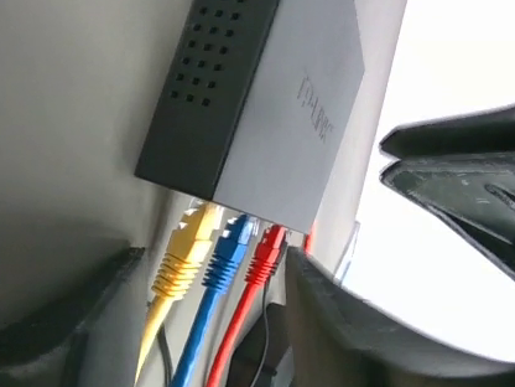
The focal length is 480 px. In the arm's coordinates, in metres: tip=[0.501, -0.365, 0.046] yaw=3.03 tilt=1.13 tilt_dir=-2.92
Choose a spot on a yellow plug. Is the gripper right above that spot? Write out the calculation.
Yellow plug: pixel (186, 251)
Going straight down, the gripper lands at: (140, 235)
Offset right in the picture ≈ 0.006 m
Offset up in the picture ≈ -0.006 m
Picture right, in the arm's axes = (cos(yaw), sin(yaw)) = (cos(3.03), sin(3.03)) = (-0.994, 0.111)
Picture up, in the arm's axes = (-sin(yaw), cos(yaw)) = (-0.111, -0.994)
Move = offset right × picture right + offset up × picture up = 0.006 × (-0.994, 0.111) + (-0.006) × (-0.111, -0.994) = (-0.005, 0.007) m
Target = tip + move = (0.501, -0.365) + (-0.005, 0.007) = (0.496, -0.358) m
Length of the move = √((-0.005)² + 0.007²) = 0.009 m
Lined up (within 0.02 m)? 0.009 < 0.02, so yes
